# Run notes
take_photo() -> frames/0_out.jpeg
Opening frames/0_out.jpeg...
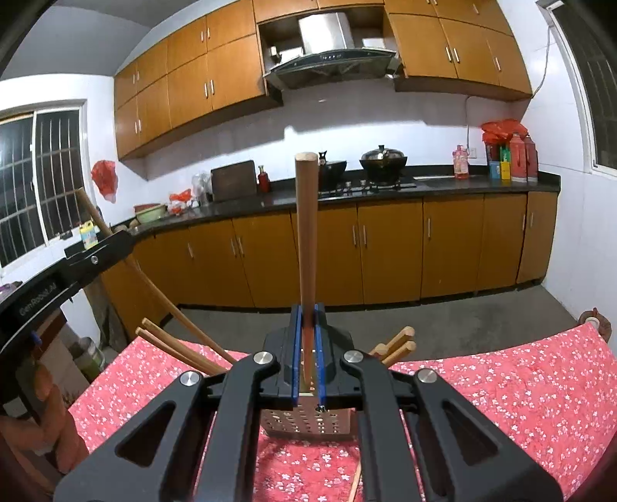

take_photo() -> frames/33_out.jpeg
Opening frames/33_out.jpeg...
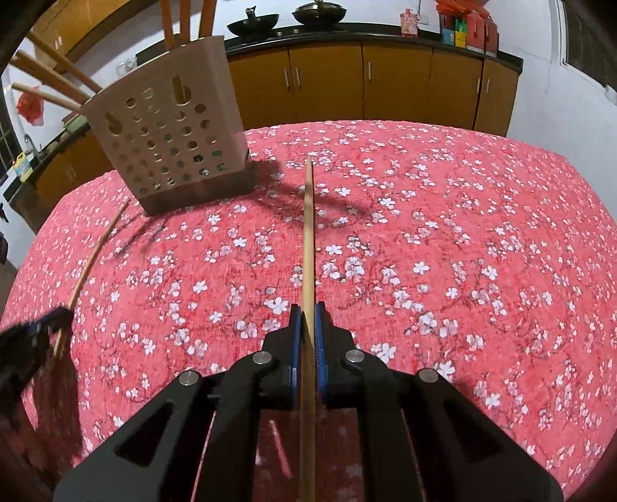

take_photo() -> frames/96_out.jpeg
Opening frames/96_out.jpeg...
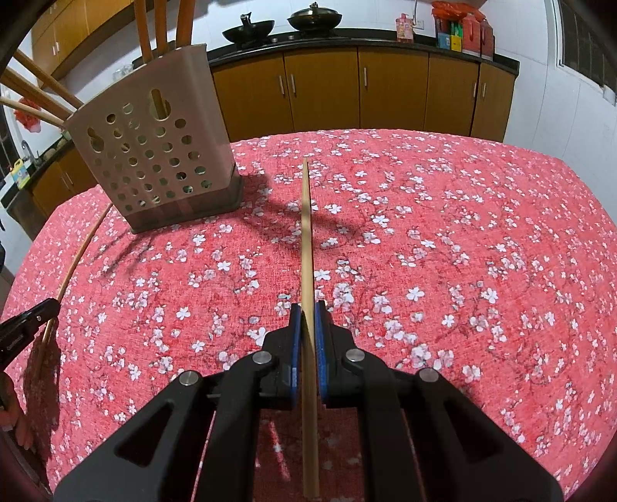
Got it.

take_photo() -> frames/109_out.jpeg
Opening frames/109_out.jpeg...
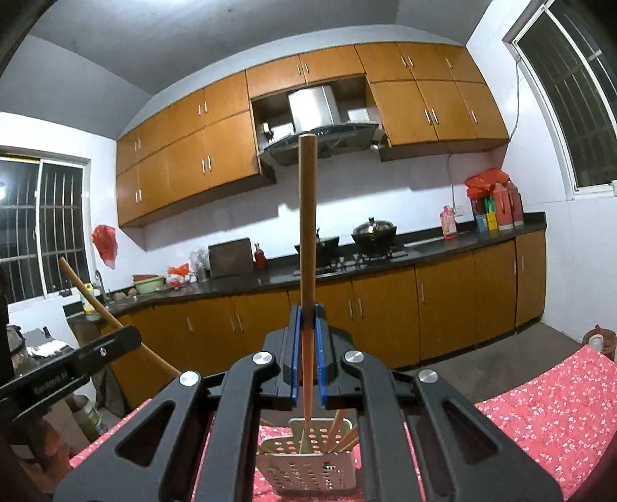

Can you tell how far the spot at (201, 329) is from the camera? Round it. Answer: 1.5 m from the camera.
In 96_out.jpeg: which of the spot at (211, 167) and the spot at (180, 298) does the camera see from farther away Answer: The spot at (211, 167) sits farther back.
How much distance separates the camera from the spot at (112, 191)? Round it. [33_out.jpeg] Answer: Its depth is about 0.3 m.
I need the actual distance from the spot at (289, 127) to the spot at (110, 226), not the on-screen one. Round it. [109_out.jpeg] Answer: It comes to 1.9 m.
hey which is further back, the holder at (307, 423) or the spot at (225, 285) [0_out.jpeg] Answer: That would be the spot at (225, 285).
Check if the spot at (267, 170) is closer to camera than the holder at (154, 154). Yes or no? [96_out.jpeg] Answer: No
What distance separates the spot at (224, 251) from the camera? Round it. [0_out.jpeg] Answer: I'd say 1.5 m.
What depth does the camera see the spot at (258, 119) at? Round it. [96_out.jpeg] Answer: Roughly 1.2 m.
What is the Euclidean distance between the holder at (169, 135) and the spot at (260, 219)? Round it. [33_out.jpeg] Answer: ~0.1 m
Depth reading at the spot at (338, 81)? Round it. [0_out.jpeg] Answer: Somewhere near 1.5 m.
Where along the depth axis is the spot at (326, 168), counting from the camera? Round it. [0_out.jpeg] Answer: It's 1.4 m away.
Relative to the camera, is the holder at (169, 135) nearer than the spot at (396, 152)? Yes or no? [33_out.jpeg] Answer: Yes
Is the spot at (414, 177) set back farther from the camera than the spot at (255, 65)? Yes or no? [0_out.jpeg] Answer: Yes
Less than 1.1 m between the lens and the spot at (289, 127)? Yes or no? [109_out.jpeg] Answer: No
